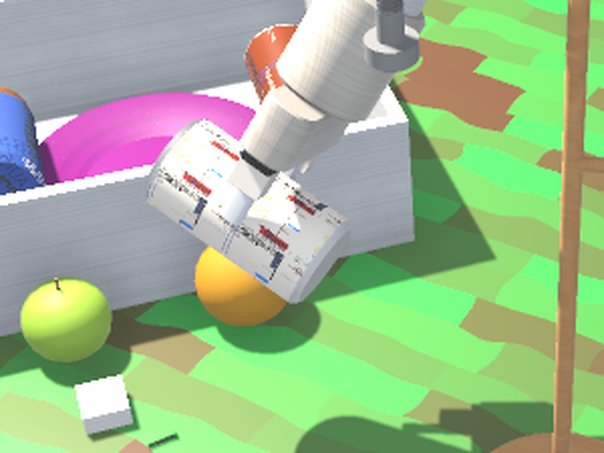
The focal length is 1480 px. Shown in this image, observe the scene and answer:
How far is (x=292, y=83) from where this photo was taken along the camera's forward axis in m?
0.923

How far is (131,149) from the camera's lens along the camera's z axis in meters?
1.350

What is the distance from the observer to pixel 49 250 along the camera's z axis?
1147mm

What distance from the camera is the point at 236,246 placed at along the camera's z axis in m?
0.961

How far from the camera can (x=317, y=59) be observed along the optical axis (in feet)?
2.992

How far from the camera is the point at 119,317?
1.189 metres

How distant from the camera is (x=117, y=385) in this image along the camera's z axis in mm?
1104

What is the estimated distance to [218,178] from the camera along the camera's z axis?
3.142ft
